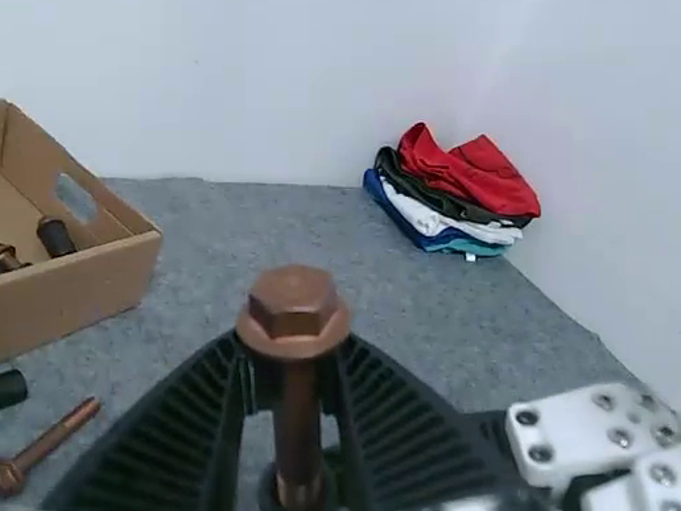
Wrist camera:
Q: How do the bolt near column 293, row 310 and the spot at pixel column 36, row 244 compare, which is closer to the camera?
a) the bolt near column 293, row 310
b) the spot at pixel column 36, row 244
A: a
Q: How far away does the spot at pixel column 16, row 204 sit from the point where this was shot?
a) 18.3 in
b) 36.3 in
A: a
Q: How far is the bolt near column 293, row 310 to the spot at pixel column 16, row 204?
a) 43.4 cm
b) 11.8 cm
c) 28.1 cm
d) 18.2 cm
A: a
